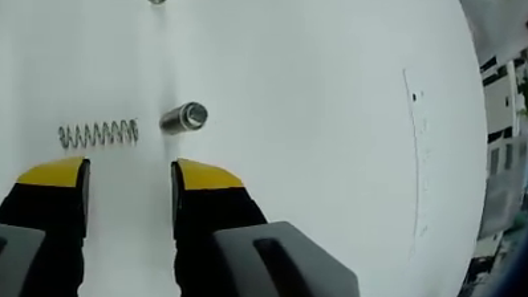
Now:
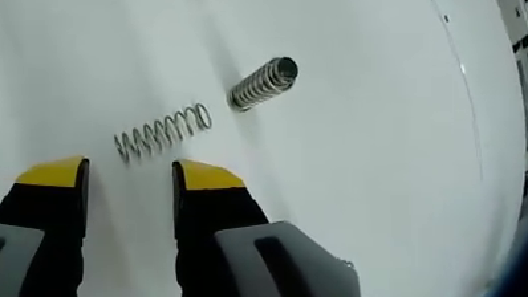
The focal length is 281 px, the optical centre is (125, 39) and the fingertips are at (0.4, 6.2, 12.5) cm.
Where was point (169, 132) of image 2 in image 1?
[103, 135]
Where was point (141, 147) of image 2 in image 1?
[78, 141]
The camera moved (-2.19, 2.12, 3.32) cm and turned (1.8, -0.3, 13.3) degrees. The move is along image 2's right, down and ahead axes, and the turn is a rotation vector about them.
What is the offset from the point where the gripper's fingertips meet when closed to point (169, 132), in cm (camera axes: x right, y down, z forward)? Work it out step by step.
Match in image 1: (103, 135)
Lens distortion: small
Corrected for the turn = (103, 135) rotated by (-1.8, 0.3, -13.3) degrees = (128, 147)
Shift in x = 128 - 169 = -41 px
Pixels from centre = 128 - 125 = 3 px
Depth = (focal length × move right - pixels from centre × move ahead) / shift = (281 × (-2.19) - 3 × 3.32) / (-41) = (-615.39 - 9.96) / (-41) = -625.35 / (-41) = 15.3 cm
Right of the camera ≈ 2.5 cm
Down from the camera ≈ 5.3 cm
From the fingertips = (right, down, depth) - fingertips = (2.5, 5.3, 15.3) - (0.4, 6.2, 12.5) = (2.1, -0.9, 2.8) cm
If I closed now, would that point be between the fingertips? no
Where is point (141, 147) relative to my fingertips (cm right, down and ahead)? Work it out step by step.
Match in image 1: (78, 141)
Lens distortion: small
Corrected for the turn = (78, 141) rotated by (-1.8, 0.3, -13.3) degrees = (105, 159)
Shift in x = 105 - 141 = -36 px
Pixels from centre = 105 - 125 = -20 px
Depth = (focal length × move right - pixels from centre × move ahead) / shift = (281 × (-2.19) - (-20) × 3.32) / (-36) = (-615.39 - (-66.4)) / (-36) = -548.99 / (-36) = 15.2 cm
Right of the camera ≈ 0.9 cm
Down from the camera ≈ 6.2 cm
From the fingertips = (right, down, depth) - fingertips = (0.9, 6.2, 15.2) - (0.4, 6.2, 12.5) = (0.5, 0.0, 2.7) cm
If I closed now, would that point be between the fingertips? no
